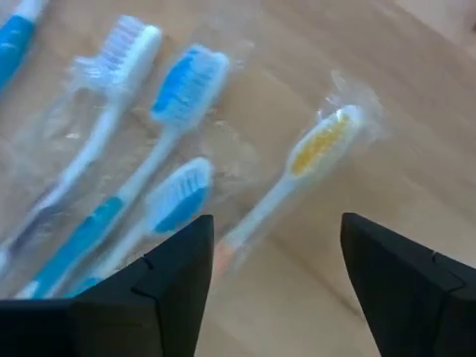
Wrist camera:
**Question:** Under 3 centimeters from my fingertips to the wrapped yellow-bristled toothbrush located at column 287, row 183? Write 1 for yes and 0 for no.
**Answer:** 1

